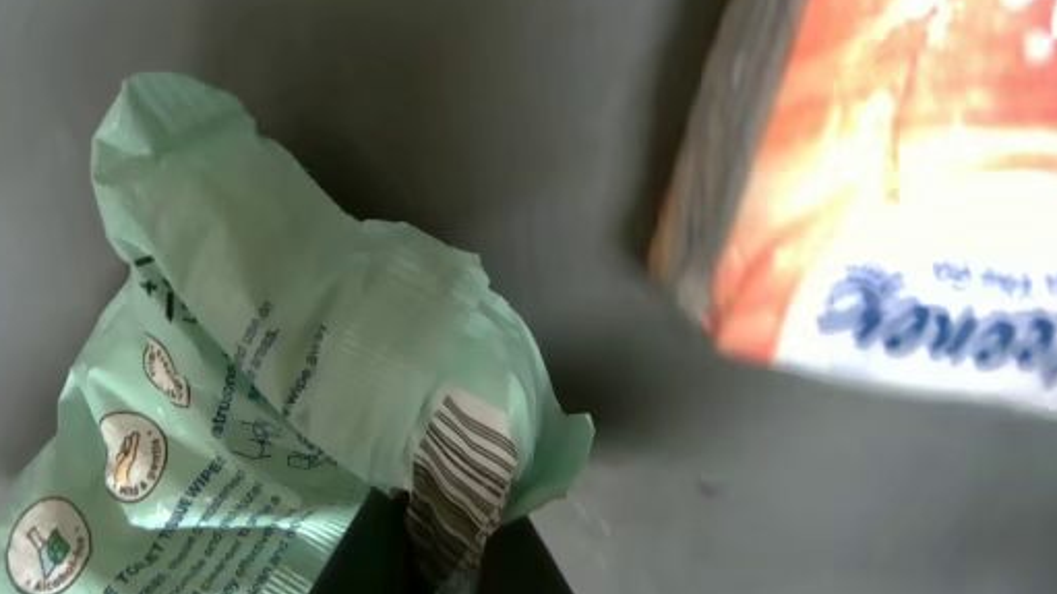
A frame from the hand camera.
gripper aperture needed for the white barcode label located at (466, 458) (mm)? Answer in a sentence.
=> To grasp the white barcode label located at (466, 458), the gripper must open about 11 millimeters.
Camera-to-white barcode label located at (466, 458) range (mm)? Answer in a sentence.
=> Relative to the camera, the white barcode label located at (466, 458) sits at a depth of 81 millimeters.
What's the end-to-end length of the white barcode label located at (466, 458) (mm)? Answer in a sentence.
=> The estimated length of the white barcode label located at (466, 458) is 23 millimeters.
